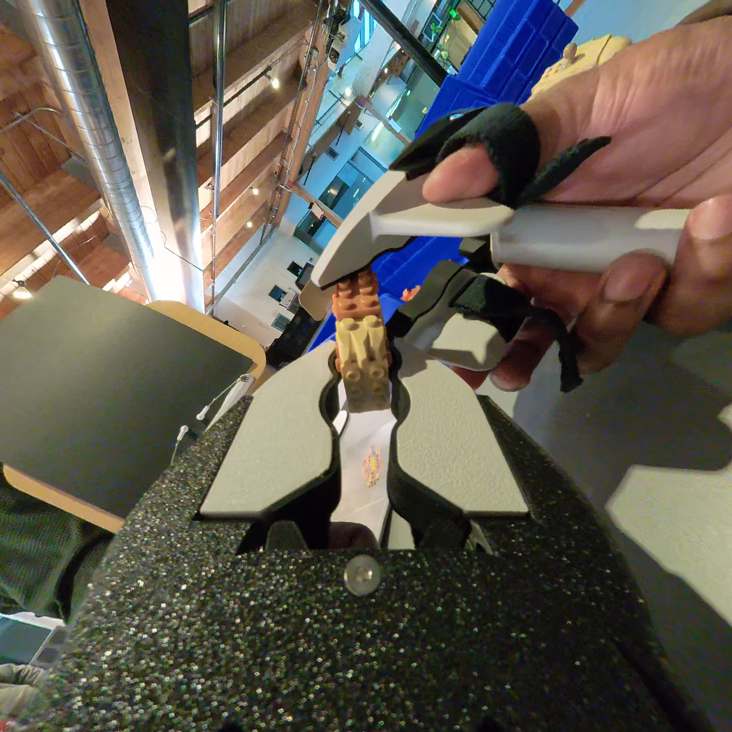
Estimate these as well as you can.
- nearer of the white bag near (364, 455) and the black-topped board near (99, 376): The white bag
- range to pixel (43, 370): 489 mm
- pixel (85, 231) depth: 3552 mm
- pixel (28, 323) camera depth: 532 mm
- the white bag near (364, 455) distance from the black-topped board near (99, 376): 453 mm
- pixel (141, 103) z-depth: 2391 mm
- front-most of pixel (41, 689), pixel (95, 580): Pixel (95, 580)
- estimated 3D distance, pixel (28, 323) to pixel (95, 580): 730 mm
